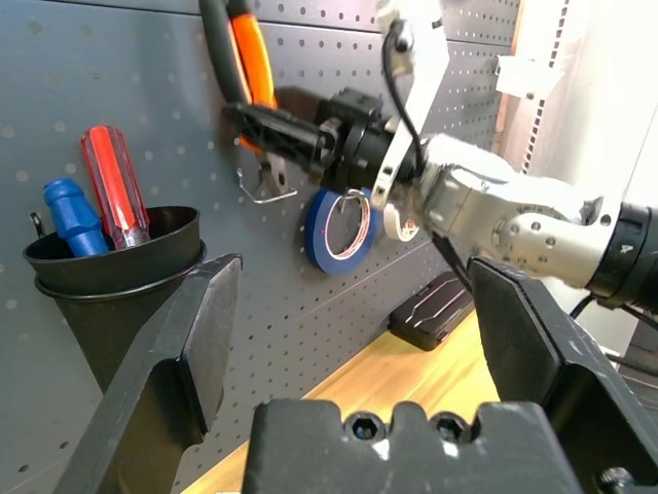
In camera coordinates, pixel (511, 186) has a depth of 9.6 in.
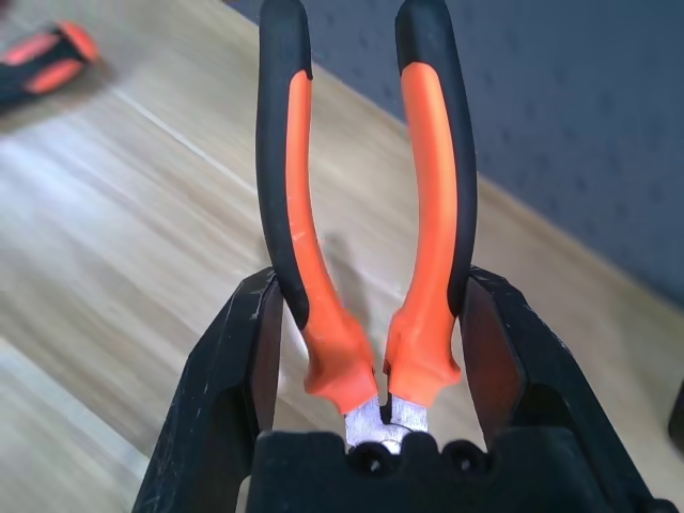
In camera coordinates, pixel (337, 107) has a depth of 10.6 in.
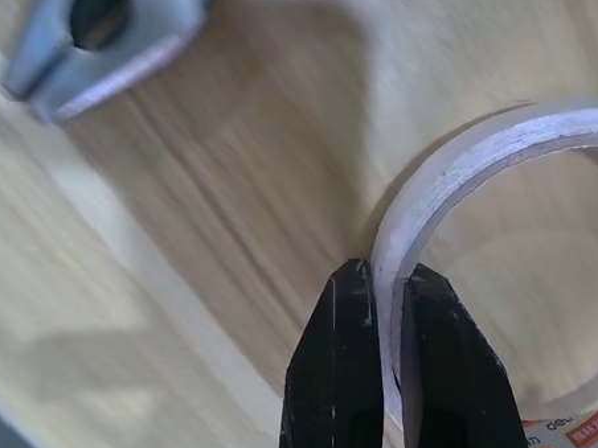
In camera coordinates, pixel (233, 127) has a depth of 4.2 in.
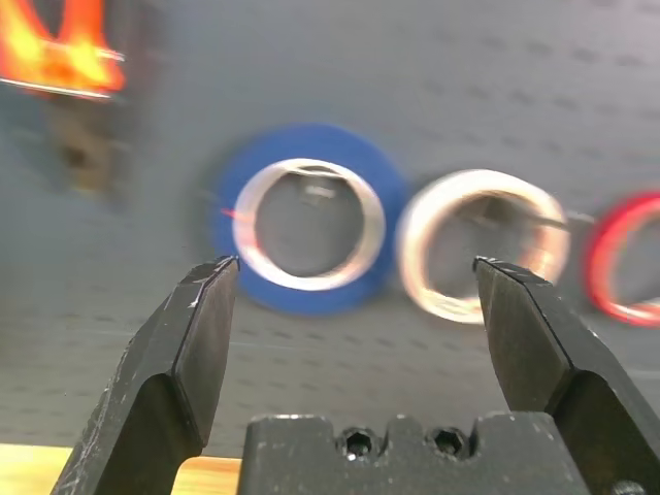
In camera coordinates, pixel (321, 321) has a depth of 11.1 in.
